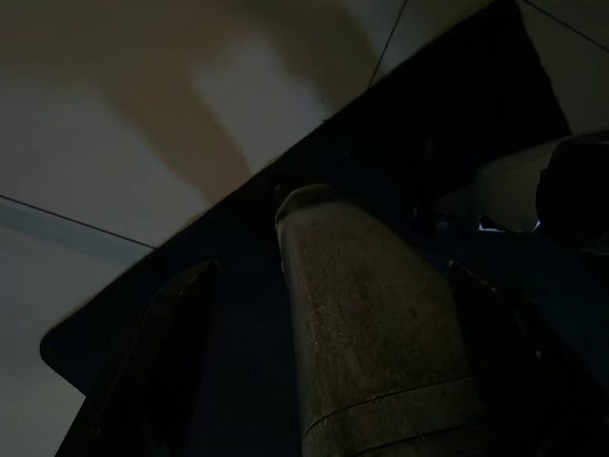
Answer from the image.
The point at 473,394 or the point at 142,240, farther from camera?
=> the point at 142,240
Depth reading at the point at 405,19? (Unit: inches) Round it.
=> 22 inches
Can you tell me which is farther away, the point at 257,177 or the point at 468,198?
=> the point at 257,177
